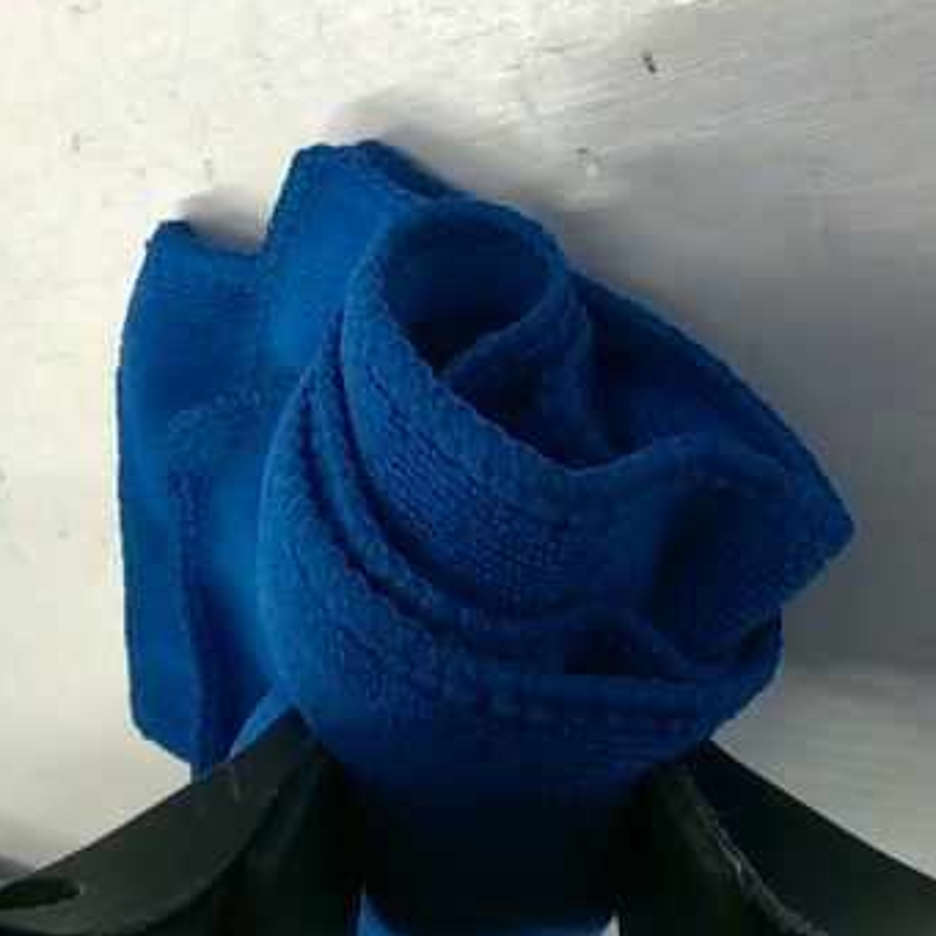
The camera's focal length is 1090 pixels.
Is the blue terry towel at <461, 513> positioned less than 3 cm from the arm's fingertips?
no
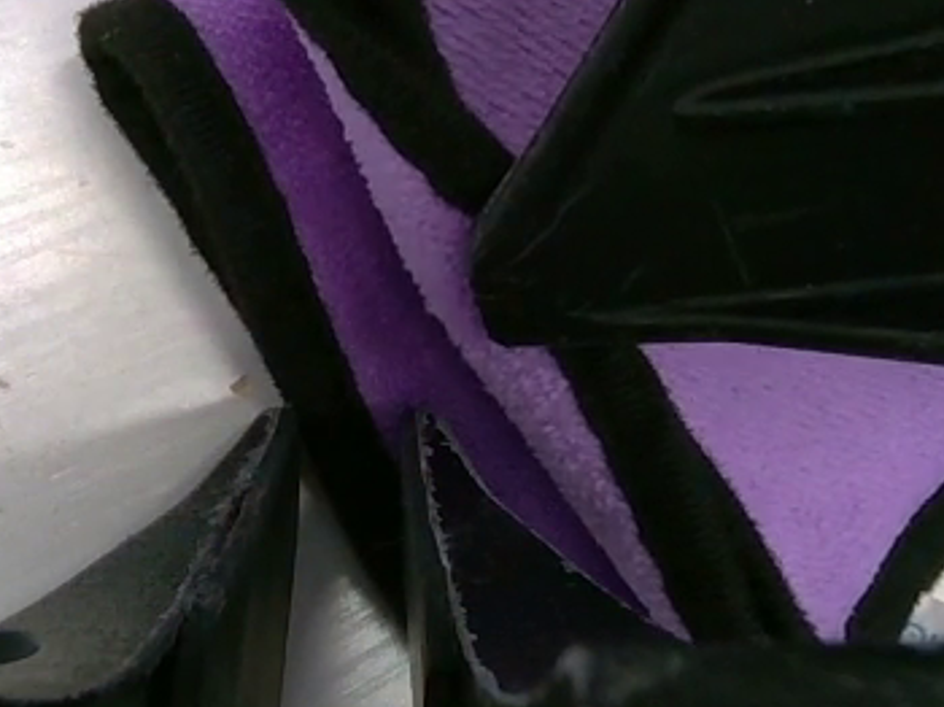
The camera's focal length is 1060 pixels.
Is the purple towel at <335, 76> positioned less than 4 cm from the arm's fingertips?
no
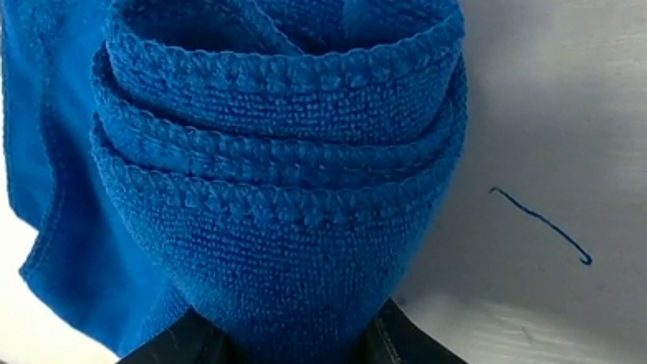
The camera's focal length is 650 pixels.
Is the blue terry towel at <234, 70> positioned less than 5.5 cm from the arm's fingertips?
no
